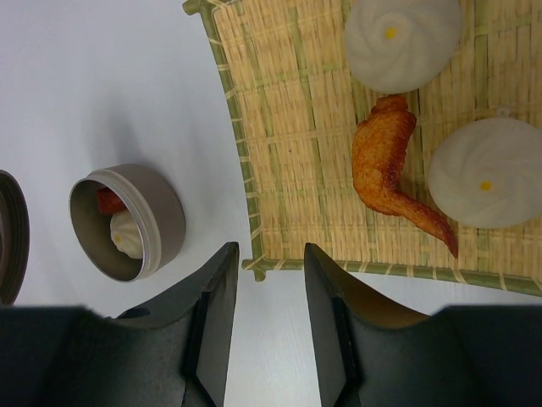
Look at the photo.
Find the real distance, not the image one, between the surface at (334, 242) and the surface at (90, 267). 37.7 cm
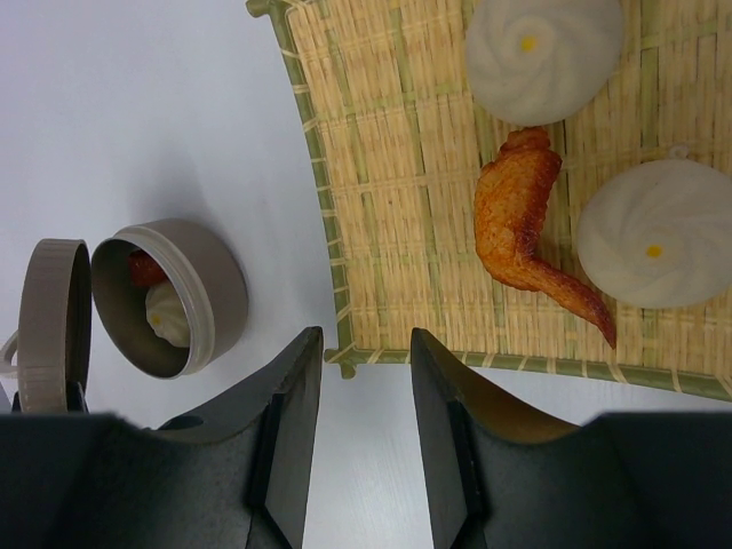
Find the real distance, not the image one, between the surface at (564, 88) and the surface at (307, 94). 13.3 cm
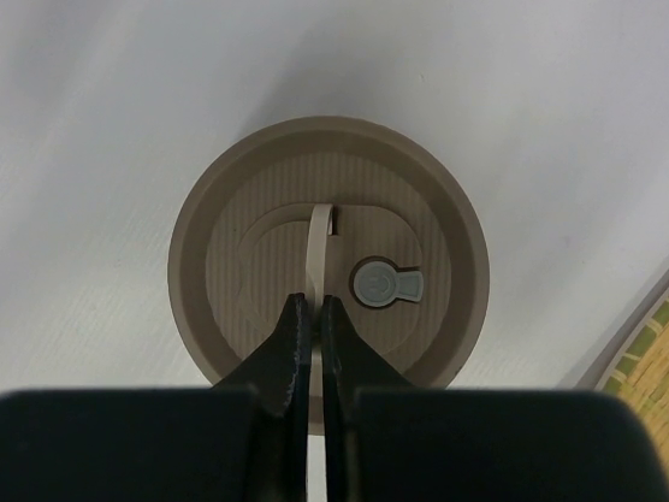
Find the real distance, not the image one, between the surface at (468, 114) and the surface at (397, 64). 4.2 cm
